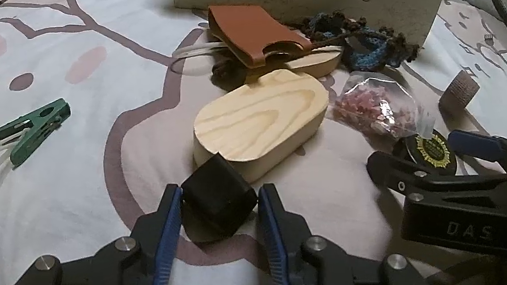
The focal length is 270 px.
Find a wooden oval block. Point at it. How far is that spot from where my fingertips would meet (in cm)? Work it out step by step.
Where the fingertips would meet: pixel (217, 194), depth ≈ 13.1 cm
Wooden oval block: pixel (265, 118), depth ≈ 13.8 cm
Ahead = object depth - fingertip depth = 13.8 - 13.1 = 0.7 cm
Right of the fingertips ≈ 2.5 cm
Down from the fingertips ≈ -3.7 cm
Total distance = sqrt(ahead^2 + right^2 + down^2) = sqrt(0.7^2 + 2.5^2 + (-3.7)^2) = 4.5 cm
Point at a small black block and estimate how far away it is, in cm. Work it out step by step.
Pixel: (219, 195)
Edge pixels: (199, 216), (240, 175)
Size in the image = sqrt((240 - 199)^2 + (216 - 175)^2) = 58 px
Actual size ≈ 2.4 cm
Distance from the camera = focal length * actual size / size in the image = 270 * 2.4 / 58 = 11.2 cm
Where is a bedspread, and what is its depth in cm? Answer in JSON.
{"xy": [91, 34], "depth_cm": 22.4}
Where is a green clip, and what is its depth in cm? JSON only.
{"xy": [46, 118], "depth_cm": 13.8}
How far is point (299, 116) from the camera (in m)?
0.140
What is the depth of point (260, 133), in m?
0.131
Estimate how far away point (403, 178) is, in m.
0.114
